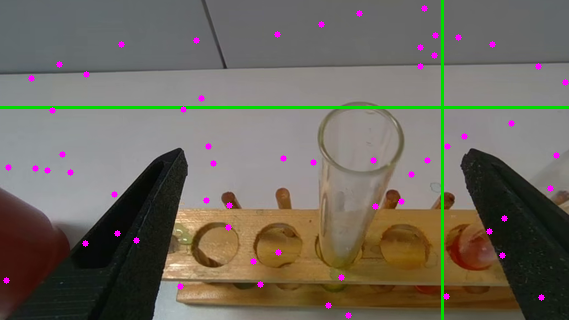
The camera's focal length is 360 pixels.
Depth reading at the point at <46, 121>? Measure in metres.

0.350 meters

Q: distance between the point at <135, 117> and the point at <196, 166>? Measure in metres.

0.088 meters

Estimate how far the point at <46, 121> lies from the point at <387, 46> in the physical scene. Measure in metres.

0.334 meters

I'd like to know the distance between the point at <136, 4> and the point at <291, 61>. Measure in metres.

0.143 meters

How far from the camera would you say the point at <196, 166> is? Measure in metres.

0.309 meters

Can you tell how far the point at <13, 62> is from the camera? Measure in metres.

0.370 meters

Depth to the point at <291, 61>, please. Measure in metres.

0.351 meters

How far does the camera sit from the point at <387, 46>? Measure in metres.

0.331 meters

